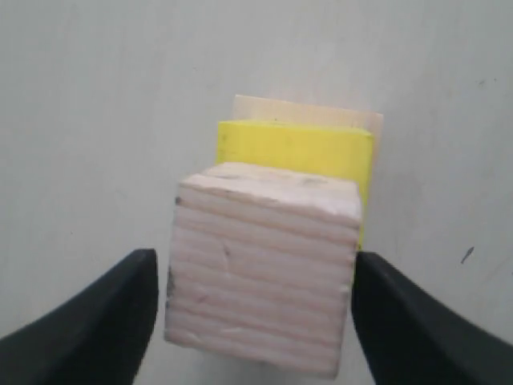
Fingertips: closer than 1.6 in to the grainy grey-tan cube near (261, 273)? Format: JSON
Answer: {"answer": true}
